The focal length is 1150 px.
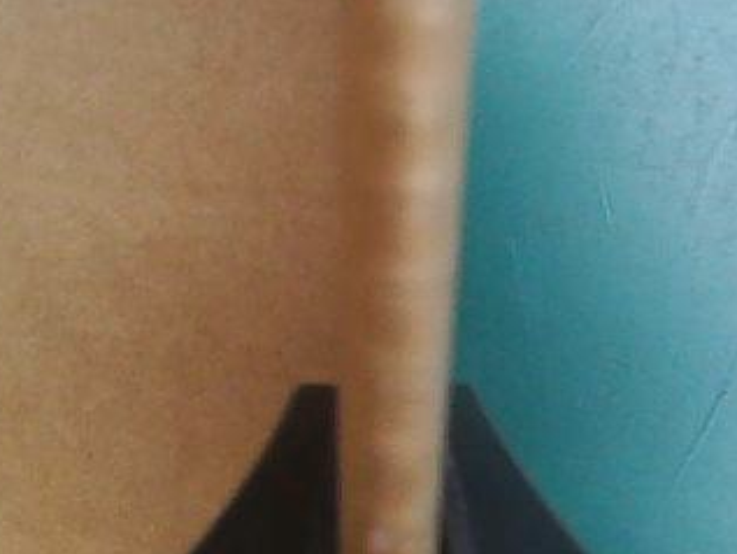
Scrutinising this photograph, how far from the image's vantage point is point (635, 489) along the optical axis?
0.290 metres

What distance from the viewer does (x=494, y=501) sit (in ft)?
0.317

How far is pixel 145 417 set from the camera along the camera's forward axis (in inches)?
7.41

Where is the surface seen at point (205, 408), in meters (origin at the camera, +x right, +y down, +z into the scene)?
(-0.026, 0.021, 0.187)

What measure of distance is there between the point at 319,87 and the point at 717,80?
0.491ft

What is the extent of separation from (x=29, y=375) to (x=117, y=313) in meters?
0.019

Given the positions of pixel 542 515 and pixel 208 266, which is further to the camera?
pixel 208 266

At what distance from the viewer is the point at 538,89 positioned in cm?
29.3

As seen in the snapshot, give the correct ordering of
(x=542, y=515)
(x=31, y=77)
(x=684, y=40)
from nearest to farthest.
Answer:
(x=542, y=515) < (x=31, y=77) < (x=684, y=40)

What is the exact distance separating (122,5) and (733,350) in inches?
7.13

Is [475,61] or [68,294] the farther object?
[475,61]

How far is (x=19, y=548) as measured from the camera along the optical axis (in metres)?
0.198

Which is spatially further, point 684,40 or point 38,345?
point 684,40

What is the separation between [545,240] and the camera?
293mm

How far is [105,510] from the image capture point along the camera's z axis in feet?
0.637

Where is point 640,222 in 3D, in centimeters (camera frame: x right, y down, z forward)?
(6.8, -1.4, 28.8)

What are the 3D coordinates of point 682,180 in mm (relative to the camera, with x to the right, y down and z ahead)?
(78, -24, 286)

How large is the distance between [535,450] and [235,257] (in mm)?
140

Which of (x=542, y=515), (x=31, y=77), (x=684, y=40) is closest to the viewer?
(x=542, y=515)

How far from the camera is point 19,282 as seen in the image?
0.183 metres

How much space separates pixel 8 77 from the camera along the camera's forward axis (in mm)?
173

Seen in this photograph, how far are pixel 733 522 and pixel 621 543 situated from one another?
2.7 centimetres

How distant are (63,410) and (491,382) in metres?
0.135
